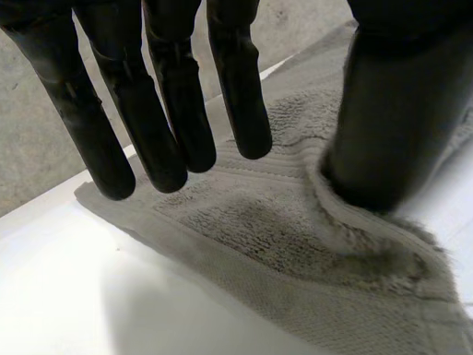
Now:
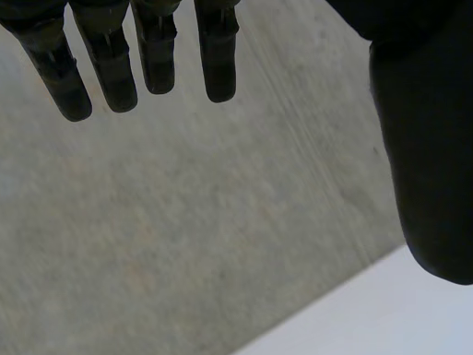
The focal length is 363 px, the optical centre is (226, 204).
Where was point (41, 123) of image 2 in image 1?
out of view
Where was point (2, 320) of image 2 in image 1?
out of view
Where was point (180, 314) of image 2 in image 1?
[23, 139]
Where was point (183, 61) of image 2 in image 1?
out of view
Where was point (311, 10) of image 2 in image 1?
out of view
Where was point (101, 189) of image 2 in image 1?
out of view
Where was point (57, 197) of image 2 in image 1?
out of view
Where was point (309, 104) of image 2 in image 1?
out of view
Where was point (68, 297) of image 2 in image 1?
out of view
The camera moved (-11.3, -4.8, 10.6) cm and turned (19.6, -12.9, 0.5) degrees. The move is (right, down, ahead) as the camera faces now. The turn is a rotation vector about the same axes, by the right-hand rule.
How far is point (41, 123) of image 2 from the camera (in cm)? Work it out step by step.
Same point in image 1: out of view, so can't triangulate
Depth by eye ≈ 46.9 cm
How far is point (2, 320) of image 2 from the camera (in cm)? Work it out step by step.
Same point in image 1: out of view, so can't triangulate
Depth by eye ≈ 44.0 cm
